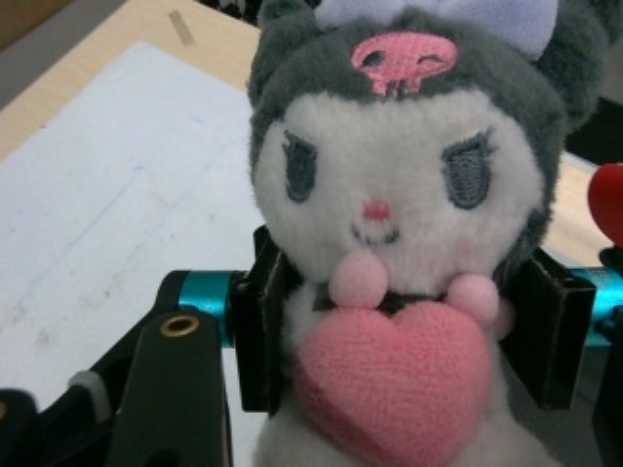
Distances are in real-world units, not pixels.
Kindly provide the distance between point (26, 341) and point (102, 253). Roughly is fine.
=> Estimated: 8 centimeters.
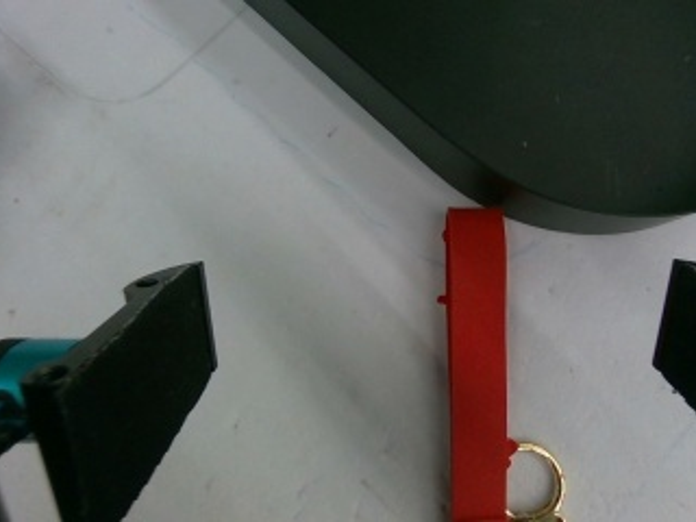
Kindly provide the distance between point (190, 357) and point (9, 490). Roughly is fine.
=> Estimated: 11 centimeters.
